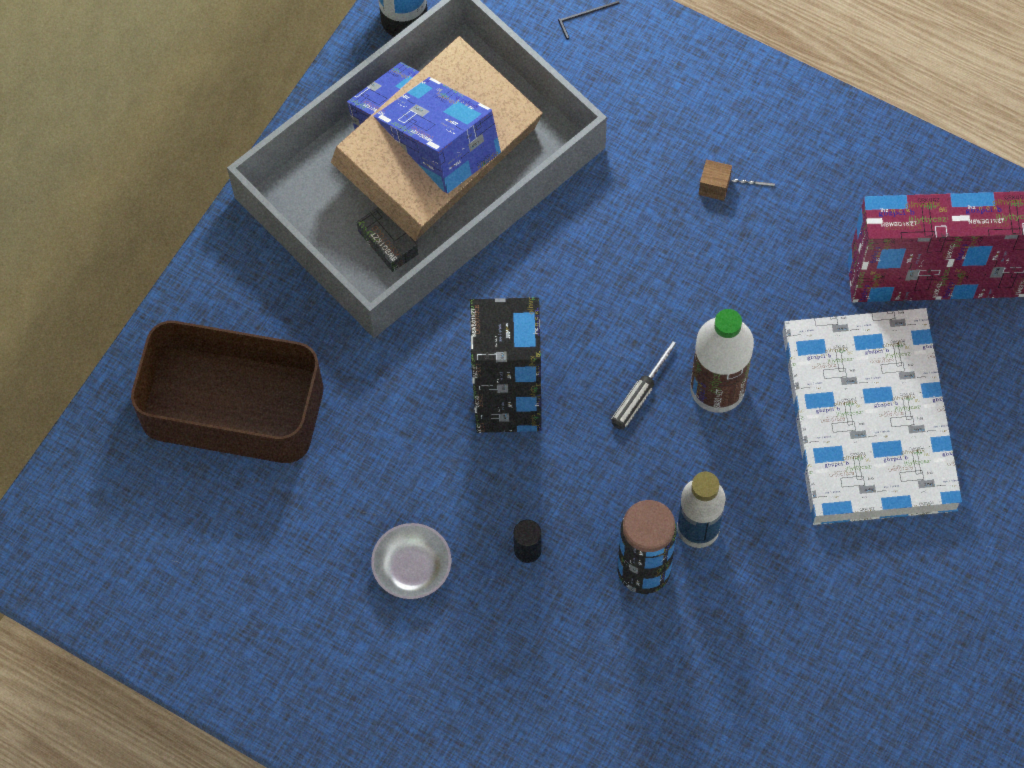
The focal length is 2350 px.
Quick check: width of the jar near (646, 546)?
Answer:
0.06 m.
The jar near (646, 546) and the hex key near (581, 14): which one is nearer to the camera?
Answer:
The jar.
